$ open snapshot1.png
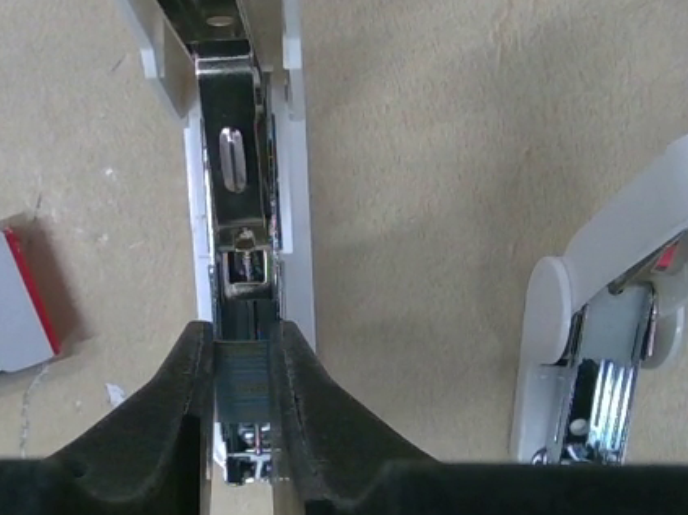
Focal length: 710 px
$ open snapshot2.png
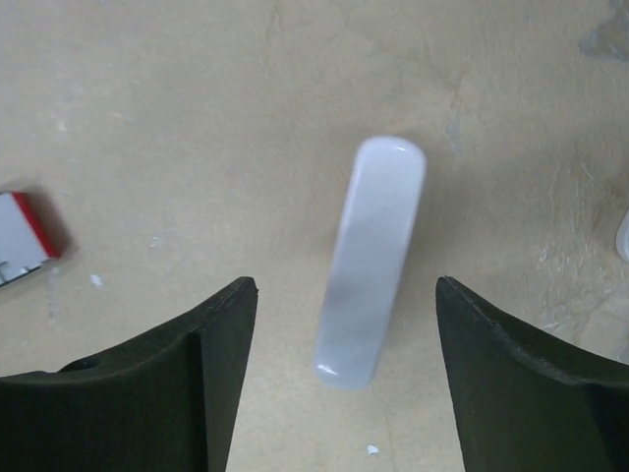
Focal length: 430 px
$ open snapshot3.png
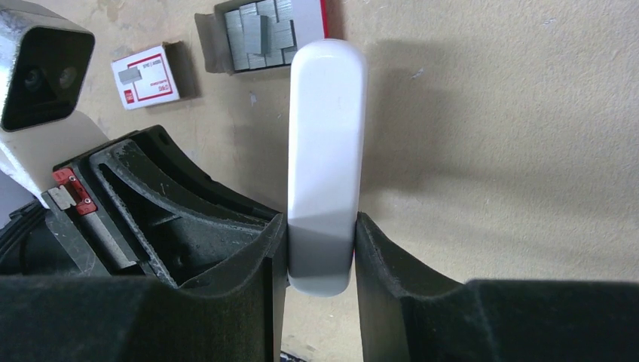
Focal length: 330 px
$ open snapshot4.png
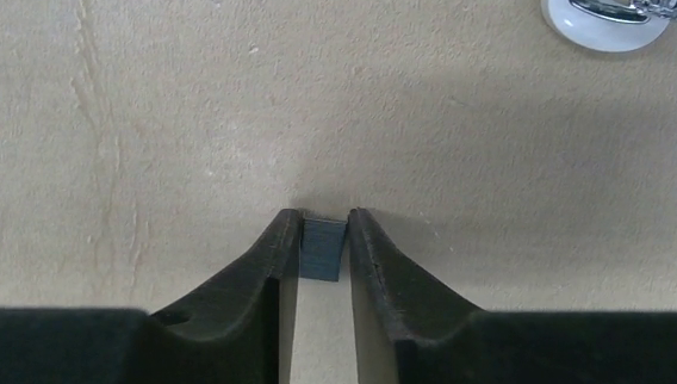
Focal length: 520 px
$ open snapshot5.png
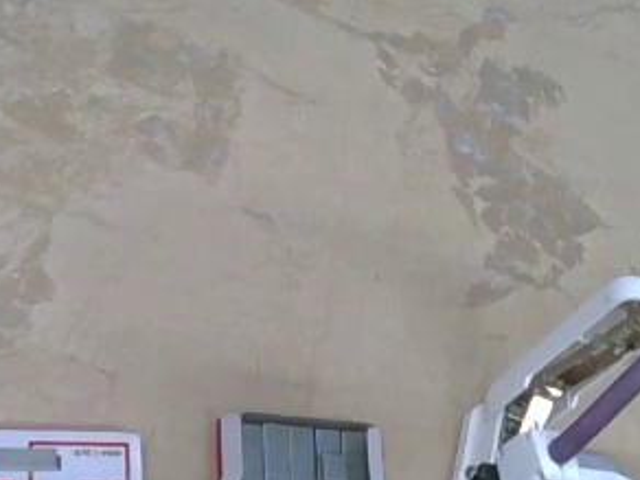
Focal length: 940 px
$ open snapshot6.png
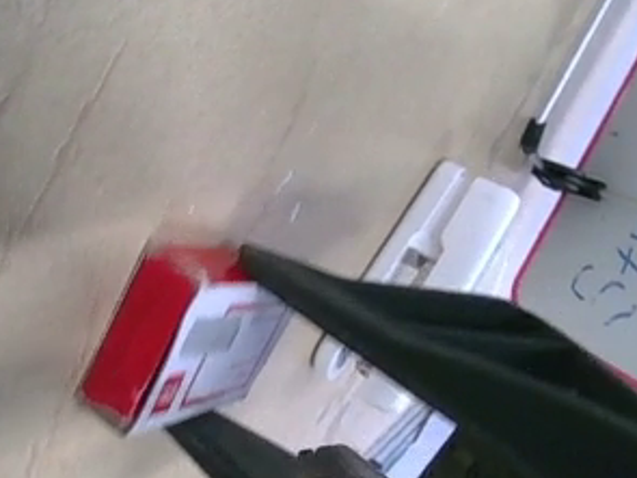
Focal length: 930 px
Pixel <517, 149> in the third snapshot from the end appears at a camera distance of 14 cm.
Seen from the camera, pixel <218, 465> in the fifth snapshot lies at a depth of 41 cm.
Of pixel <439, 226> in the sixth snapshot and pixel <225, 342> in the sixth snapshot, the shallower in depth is pixel <225, 342> in the sixth snapshot.
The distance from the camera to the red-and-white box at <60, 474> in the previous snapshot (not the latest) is 37 cm.
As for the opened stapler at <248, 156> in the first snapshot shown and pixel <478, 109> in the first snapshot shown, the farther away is pixel <478, 109> in the first snapshot shown.
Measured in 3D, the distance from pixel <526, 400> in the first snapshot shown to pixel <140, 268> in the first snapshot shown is 11 cm.
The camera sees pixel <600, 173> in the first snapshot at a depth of 19 cm.
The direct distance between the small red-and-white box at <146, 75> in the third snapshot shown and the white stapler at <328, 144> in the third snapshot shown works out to 18 cm.
